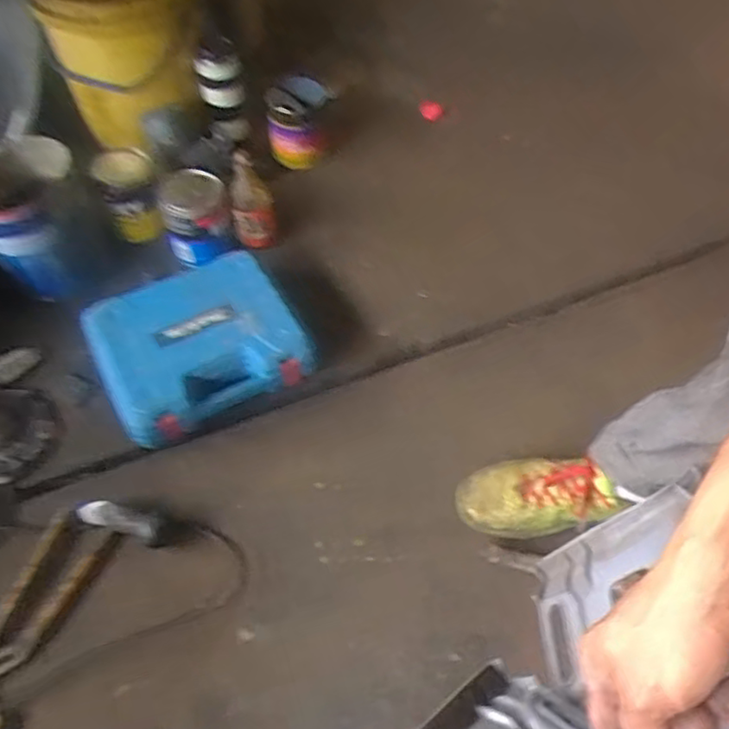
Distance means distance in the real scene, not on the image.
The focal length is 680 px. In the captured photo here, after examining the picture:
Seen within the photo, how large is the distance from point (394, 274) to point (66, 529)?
0.729m

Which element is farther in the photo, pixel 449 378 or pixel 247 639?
pixel 449 378

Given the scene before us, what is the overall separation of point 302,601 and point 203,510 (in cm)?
17.5

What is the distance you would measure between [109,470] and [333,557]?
328 millimetres

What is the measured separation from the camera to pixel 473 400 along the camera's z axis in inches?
39.43

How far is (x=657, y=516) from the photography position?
1.574 ft

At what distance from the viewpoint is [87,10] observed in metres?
1.021

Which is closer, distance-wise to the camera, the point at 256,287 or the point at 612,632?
the point at 612,632

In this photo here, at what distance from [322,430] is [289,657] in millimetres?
299

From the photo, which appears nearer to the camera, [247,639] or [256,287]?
[247,639]

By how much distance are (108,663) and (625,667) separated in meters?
0.651

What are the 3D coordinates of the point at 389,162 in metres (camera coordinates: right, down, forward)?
(0.049, -0.398, 1.335)

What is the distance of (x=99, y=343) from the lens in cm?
93.9

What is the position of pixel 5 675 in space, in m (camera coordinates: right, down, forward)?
(-0.405, 0.350, 0.763)

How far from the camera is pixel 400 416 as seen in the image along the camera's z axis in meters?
0.969

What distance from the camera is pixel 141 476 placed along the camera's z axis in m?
0.903

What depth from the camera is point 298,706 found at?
0.759 meters

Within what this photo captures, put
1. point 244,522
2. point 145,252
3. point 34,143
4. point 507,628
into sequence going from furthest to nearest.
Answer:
point 145,252
point 34,143
point 244,522
point 507,628

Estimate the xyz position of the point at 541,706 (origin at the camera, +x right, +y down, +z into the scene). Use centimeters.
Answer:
(11.3, 21.9, 43.3)

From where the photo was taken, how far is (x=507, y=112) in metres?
1.467

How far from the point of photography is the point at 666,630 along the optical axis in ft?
1.047

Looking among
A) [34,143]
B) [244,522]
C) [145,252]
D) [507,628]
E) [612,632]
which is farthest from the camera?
[145,252]
